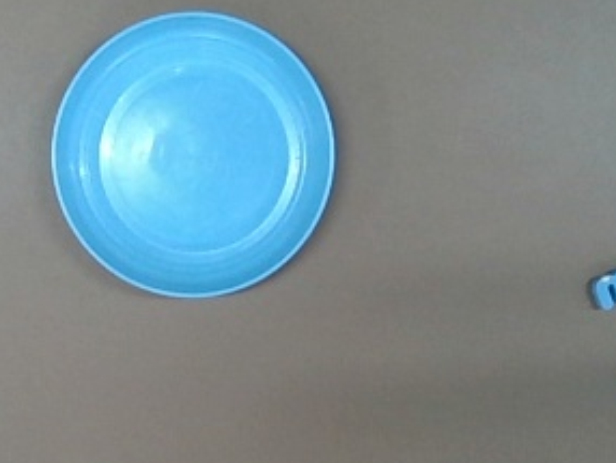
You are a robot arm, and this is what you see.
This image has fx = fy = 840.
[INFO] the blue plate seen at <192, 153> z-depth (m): 0.610
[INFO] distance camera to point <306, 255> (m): 0.628
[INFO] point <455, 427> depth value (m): 0.646
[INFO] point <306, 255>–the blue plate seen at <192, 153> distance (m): 0.112
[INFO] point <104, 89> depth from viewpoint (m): 0.593
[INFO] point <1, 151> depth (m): 0.598
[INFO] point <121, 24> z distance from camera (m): 0.605
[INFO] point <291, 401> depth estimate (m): 0.631
